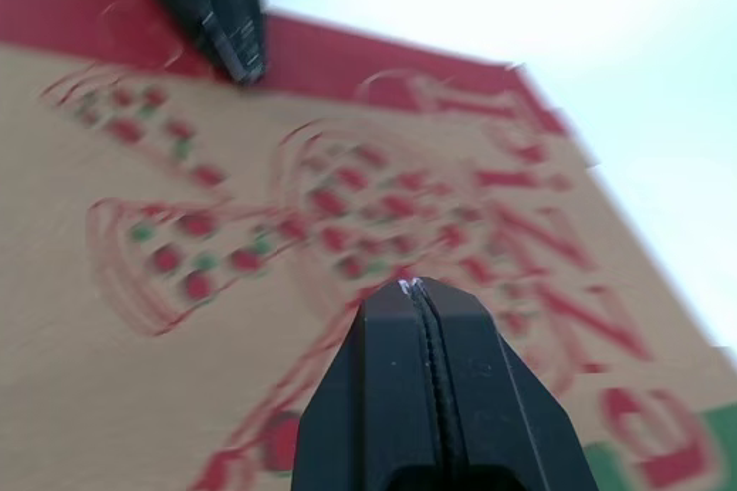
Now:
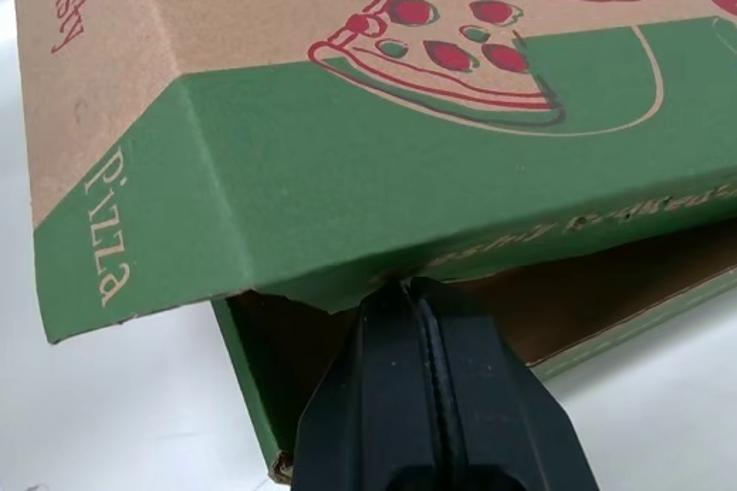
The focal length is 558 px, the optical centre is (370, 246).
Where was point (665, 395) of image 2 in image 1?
out of view
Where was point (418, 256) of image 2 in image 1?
moved
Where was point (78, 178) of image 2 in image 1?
out of view
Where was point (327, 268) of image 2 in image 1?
out of view
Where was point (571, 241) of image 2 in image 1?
out of view
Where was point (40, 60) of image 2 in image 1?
out of view
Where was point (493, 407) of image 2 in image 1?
on the gripper
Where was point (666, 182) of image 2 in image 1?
out of view
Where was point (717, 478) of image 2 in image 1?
out of view
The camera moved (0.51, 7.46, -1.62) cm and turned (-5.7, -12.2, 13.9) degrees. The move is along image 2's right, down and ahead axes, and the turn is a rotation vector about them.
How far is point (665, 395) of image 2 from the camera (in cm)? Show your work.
Same point in image 1: out of view, so can't triangulate
Depth ≈ 15.6 cm
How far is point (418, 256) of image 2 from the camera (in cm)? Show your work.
Same point in image 1: it moved, so can't triangulate
Depth ≈ 8.5 cm
